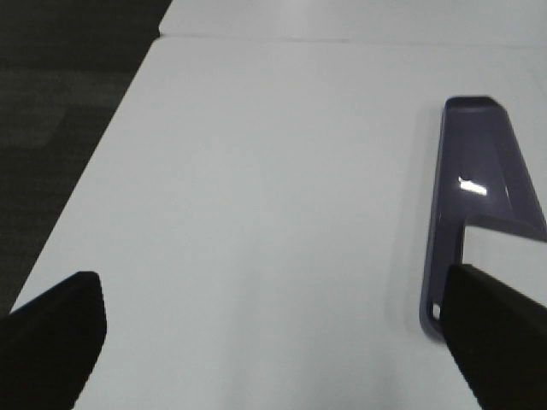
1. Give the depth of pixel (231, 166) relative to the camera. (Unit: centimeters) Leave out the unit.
48.0
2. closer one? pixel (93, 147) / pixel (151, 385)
pixel (151, 385)
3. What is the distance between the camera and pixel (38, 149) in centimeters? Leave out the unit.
153.5
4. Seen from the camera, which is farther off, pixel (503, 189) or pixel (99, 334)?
pixel (503, 189)
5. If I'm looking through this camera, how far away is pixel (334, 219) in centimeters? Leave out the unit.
43.6
